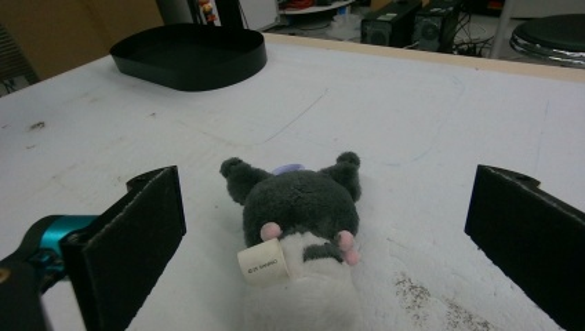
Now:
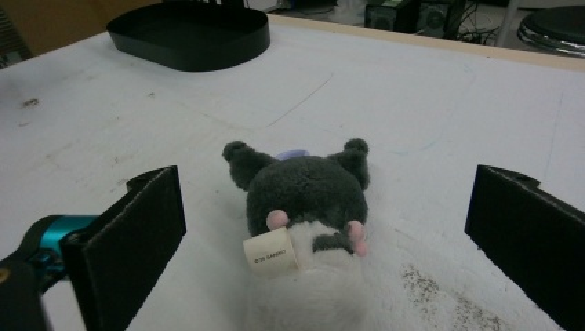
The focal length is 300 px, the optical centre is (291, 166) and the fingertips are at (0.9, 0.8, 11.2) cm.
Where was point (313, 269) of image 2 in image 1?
[304, 277]
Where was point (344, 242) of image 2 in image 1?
[333, 251]
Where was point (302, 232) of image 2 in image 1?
[294, 242]
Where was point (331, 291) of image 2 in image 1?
[321, 298]
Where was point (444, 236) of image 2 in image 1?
[435, 244]
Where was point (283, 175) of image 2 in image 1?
[276, 189]
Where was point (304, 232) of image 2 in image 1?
[296, 243]
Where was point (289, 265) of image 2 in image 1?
[280, 274]
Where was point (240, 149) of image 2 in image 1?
[237, 165]
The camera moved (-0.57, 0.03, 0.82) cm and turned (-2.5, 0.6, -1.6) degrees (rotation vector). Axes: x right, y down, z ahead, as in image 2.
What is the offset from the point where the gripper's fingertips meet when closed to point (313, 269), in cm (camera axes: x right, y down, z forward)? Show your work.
Match in image 1: (304, 277)
Lens distortion: small
Without the rotation = (304, 277) rotated by (2.5, -0.6, 1.6) degrees = (298, 263)
Disparity in x = 298 − 313 = -15 px
Pixels from centre = 298 − 291 = 7 px
Depth = (focal length × move right − pixels from centre × move ahead) ÷ disparity = (300 × (-0.57) − 7 × 0.82) ÷ (-15) = (-171 − 5.74) ÷ (-15) = -176.74 ÷ (-15) = 11.8 cm
Right of the camera = (x − centre x) × depth ÷ focal length = (313 − 291) × 11.8 ÷ 300 = 0.9 cm
Down from the camera = (y − centre y) × depth ÷ focal length = (269 − 166) × 11.8 ÷ 300 = 4.1 cm
From the fingertips = (right, down, depth) − fingertips = (0.9, 4.1, 11.8) − (0.9, 0.8, 11.2) = (0.0, 3.3, 0.6) cm
Between the fingers? no
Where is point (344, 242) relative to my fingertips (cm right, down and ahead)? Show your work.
Match in image 1: (333, 251)
Lens distortion: small
Without the rotation = (333, 251) rotated by (2.5, -0.6, 1.6) degrees = (327, 238)
Disparity in x = 327 − 344 = -17 px
Pixels from centre = 327 − 291 = 36 px
Depth = (focal length × move right − pixels from centre × move ahead) ÷ disparity = (300 × (-0.57) − 36 × 0.82) ÷ (-17) = (-171 − 29.52) ÷ (-17) = -200.52 ÷ (-17) = 11.8 cm
Right of the camera = (x − centre x) × depth ÷ focal length = (344 − 291) × 11.8 ÷ 300 = 2.1 cm
Down from the camera = (y − centre y) × depth ÷ focal length = (242 − 166) × 11.8 ÷ 300 = 3.0 cm
From the fingertips = (right, down, depth) − fingertips = (2.1, 3.0, 11.8) − (0.9, 0.8, 11.2) = (1.2, 2.2, 0.6) cm
Between the fingers? no
